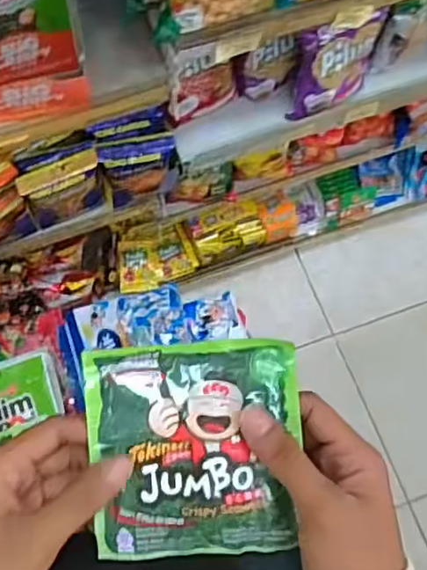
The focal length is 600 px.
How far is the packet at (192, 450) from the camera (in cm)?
33.4
